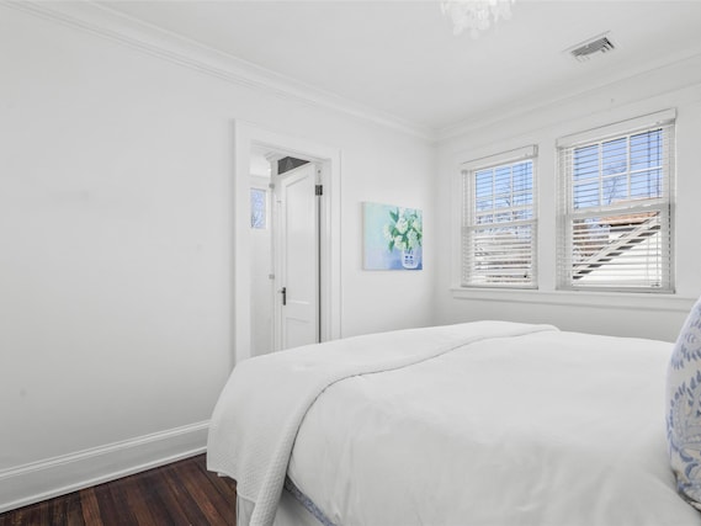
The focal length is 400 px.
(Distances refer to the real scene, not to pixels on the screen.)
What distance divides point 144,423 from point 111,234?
1.14m

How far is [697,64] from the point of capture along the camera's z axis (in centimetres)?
260

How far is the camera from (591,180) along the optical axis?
315cm

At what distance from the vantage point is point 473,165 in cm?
394

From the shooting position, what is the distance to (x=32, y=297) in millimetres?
2090

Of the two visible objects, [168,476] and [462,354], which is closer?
[462,354]

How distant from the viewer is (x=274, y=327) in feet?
13.6

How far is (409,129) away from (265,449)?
339cm

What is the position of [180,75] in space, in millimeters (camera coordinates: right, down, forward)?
(-1096, -1210, 2593)

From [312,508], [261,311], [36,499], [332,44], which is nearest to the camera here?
[312,508]

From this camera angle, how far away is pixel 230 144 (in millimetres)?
2803

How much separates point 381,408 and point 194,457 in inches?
77.2

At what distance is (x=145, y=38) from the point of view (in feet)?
7.94

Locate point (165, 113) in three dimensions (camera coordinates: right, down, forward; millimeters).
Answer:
(-1164, -940, 2533)

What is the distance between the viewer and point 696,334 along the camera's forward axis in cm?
70

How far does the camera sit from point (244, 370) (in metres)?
1.65

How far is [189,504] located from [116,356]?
922 millimetres

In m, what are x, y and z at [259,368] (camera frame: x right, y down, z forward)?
(-0.36, 0.42, 1.57)

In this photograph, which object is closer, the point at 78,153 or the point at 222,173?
the point at 78,153

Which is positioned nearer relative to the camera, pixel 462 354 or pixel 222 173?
pixel 462 354

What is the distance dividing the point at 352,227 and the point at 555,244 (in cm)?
171

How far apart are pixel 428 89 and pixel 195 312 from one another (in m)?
2.46

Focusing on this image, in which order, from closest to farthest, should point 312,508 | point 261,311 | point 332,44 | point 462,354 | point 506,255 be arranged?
point 312,508, point 462,354, point 332,44, point 506,255, point 261,311
